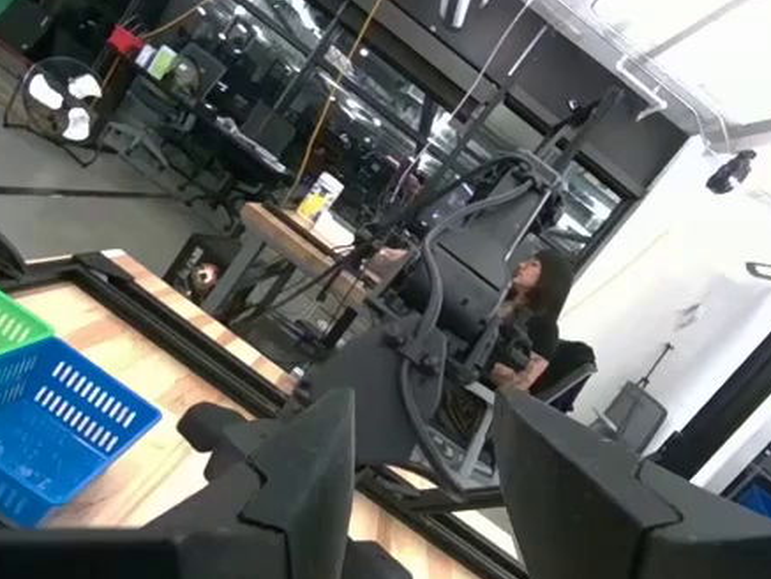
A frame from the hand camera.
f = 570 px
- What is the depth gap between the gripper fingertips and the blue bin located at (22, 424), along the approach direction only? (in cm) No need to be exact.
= 29
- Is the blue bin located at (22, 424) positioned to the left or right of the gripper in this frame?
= left
